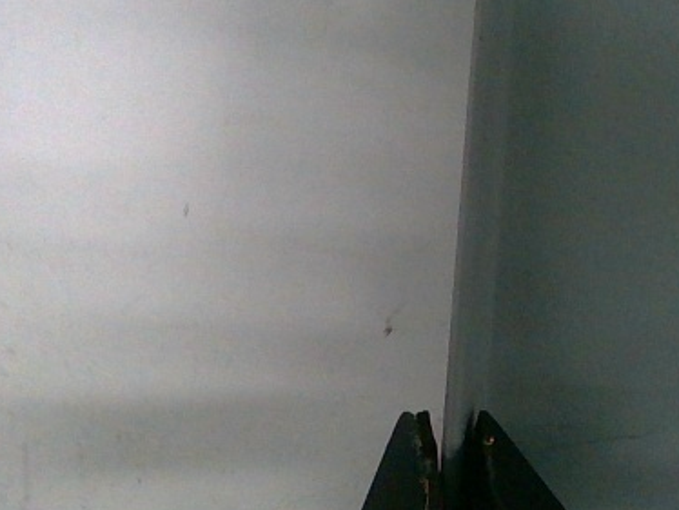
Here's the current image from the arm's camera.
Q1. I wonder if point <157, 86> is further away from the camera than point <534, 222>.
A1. yes

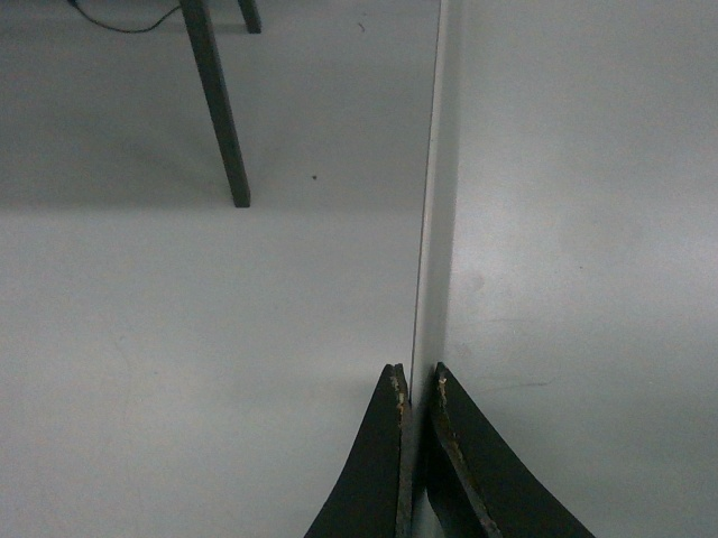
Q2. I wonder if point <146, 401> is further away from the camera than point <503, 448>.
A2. yes

